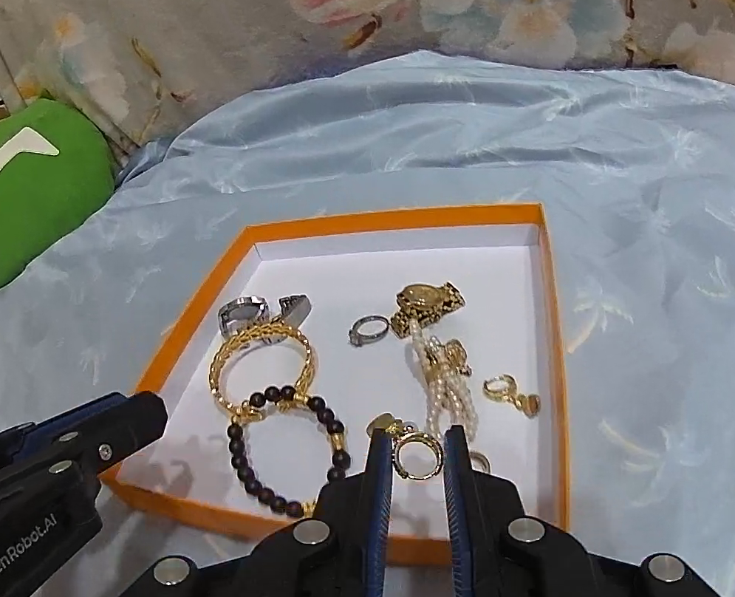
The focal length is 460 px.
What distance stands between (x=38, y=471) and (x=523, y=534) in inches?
4.19

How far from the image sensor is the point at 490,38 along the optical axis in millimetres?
429

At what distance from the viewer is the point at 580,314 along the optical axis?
0.228 m

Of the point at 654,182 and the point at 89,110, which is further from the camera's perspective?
the point at 89,110

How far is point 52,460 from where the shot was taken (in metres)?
0.090

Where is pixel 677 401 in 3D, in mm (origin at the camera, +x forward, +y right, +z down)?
(167, 137, 44)

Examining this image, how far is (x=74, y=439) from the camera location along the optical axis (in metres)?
0.107

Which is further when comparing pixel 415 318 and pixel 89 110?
pixel 89 110

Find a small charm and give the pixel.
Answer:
(416, 452)

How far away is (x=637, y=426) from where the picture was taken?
167mm

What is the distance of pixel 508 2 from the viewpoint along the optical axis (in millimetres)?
389

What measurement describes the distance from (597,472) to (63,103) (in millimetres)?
818

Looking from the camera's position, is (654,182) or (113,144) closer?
(654,182)

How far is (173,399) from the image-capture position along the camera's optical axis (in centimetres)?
24.3

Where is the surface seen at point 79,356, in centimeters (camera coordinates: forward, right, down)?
(31.4, -23.3, 4.1)

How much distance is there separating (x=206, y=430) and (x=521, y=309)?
0.184 meters

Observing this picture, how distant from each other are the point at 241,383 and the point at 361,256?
0.394 feet

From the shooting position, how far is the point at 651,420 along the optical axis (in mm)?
166
